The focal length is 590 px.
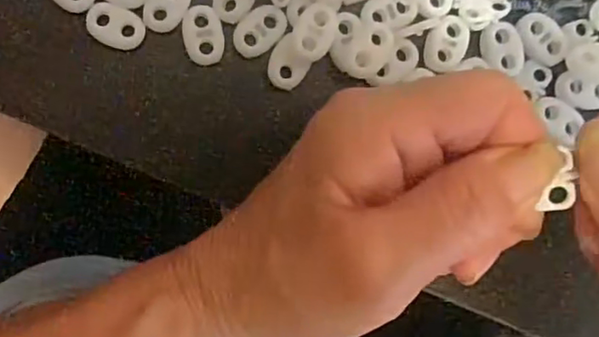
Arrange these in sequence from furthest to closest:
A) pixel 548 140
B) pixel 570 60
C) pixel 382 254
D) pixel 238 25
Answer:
pixel 570 60 > pixel 238 25 > pixel 548 140 > pixel 382 254

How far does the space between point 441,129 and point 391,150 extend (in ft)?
0.050

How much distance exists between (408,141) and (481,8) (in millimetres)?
104

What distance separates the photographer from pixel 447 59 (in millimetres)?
237

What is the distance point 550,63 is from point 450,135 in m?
0.105

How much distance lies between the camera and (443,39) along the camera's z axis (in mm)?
235

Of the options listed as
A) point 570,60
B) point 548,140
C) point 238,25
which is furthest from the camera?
point 570,60

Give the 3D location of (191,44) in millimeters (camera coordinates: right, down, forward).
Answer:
(-41, -47, 216)

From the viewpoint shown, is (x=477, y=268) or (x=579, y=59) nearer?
(x=477, y=268)

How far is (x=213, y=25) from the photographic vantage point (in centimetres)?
21.8

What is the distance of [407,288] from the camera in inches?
6.14

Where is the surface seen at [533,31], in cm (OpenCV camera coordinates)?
(9.1, -5.4, 24.3)

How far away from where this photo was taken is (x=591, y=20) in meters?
0.249

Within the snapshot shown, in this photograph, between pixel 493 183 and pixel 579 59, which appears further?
pixel 579 59

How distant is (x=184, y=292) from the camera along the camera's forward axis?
17.9 cm

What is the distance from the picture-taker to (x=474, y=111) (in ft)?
0.543

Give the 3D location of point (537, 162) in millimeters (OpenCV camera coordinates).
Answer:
(64, -2, 169)

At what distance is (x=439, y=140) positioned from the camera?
16.4 cm

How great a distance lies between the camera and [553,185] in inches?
6.87

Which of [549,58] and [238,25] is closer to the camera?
[238,25]

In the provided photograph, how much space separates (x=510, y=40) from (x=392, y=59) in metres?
0.049

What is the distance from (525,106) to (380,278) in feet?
0.210

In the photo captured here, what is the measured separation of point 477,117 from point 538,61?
0.096 metres
